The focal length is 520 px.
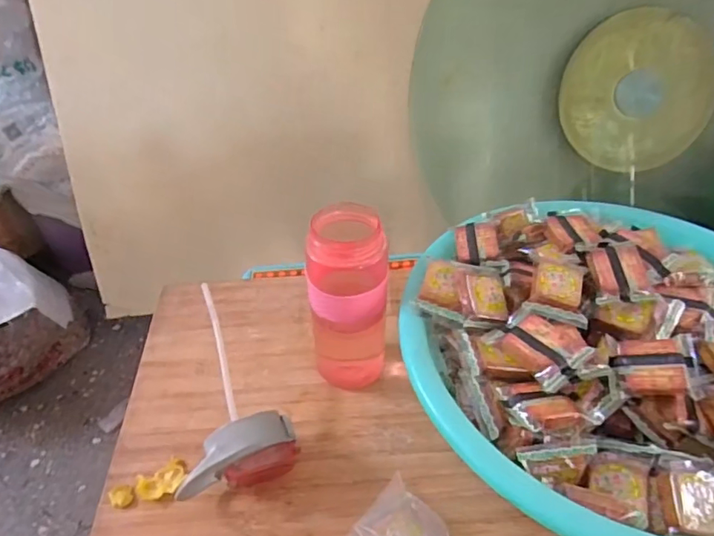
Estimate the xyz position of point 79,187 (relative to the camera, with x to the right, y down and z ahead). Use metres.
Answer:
(-0.580, -0.168, 1.085)

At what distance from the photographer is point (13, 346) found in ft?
3.218

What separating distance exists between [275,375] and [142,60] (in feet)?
2.777

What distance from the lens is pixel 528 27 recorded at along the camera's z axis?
46.38 inches

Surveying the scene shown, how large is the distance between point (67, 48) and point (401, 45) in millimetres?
694

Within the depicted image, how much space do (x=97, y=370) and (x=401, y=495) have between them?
35.15 inches

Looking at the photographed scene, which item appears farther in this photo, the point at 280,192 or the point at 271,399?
the point at 280,192

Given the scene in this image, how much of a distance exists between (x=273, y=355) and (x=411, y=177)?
69.9 cm

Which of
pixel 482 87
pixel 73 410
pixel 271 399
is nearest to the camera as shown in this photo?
pixel 271 399

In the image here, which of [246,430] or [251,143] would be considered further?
[251,143]

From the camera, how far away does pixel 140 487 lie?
0.460 m

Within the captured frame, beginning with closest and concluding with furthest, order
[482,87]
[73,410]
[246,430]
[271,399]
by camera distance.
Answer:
1. [246,430]
2. [271,399]
3. [73,410]
4. [482,87]

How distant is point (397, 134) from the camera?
116.8cm

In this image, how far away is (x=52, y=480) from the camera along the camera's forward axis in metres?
0.923

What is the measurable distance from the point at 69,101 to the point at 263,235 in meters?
0.480

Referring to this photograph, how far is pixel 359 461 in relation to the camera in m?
0.483

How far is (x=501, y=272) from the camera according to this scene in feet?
1.548

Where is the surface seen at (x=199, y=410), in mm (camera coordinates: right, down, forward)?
(-162, 146, 532)

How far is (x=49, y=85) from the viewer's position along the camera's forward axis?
1.058m

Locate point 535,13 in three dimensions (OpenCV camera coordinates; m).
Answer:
(0.405, -0.577, 1.177)

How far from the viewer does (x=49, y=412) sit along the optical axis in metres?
1.035

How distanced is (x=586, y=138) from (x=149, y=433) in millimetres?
1064

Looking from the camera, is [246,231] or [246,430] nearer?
[246,430]
